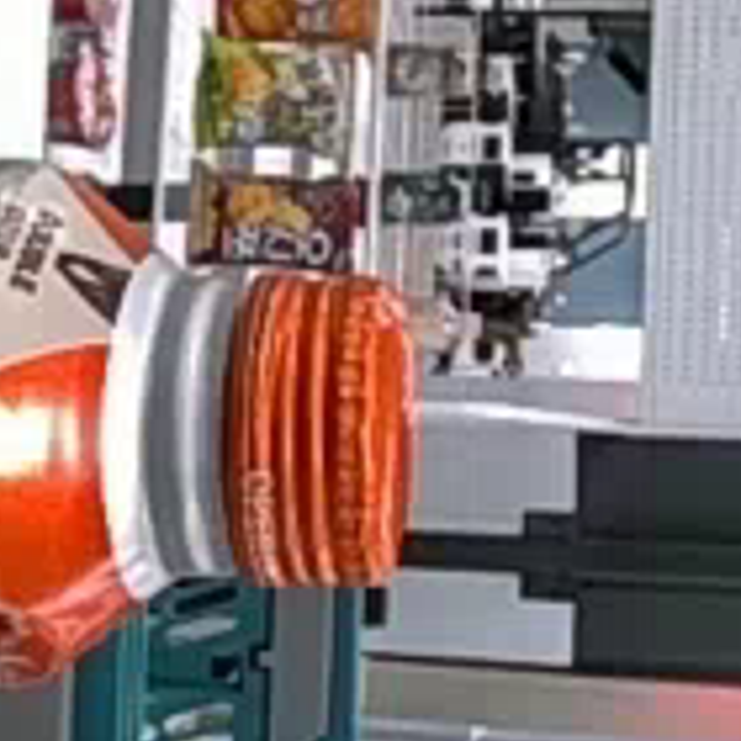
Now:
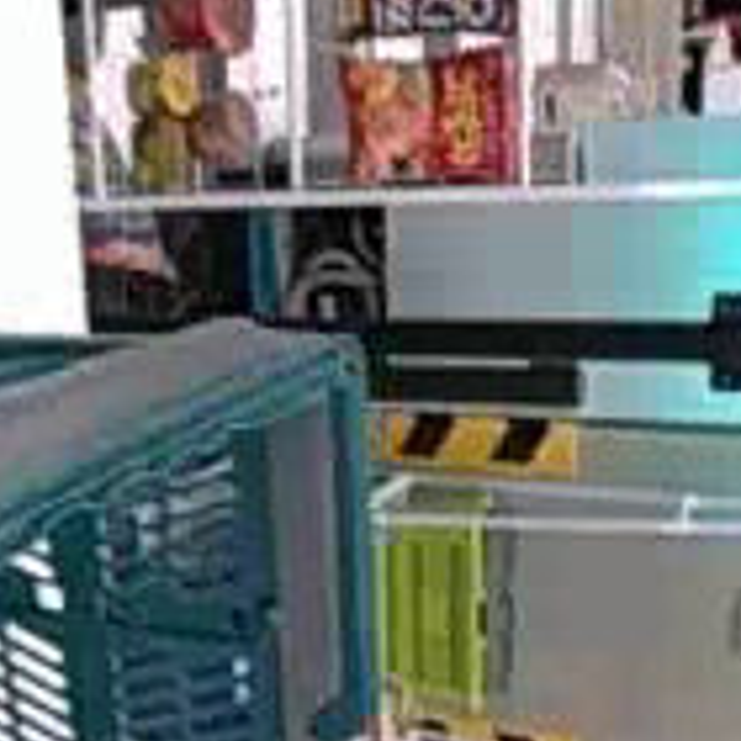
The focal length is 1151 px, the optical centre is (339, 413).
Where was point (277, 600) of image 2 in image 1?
[273, 641]
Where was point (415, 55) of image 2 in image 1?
hidden
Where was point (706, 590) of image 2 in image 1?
out of view
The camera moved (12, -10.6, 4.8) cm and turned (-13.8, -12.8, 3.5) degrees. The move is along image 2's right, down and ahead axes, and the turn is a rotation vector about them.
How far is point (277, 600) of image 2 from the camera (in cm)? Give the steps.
Match in image 1: (273, 641)
Lens distortion: small
Without the rotation = (273, 641) rotated by (13.8, 12.8, -3.5) degrees = (537, 357)
Shift in x = 537 - 277 = 260 px
Pixels from centre = 537 - 339 = 198 px
Depth = (focal length * move right - pixels from centre * move ahead) / shift = (1151 * 12 - 198 * 4.8) / 260 = (13812 - 950.4) / 260 = 12861.6 / 260 = 49.5 cm
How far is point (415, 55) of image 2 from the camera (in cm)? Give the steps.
Match in image 1: hidden, so can't triangulate
Depth by eye ≈ 146.6 cm
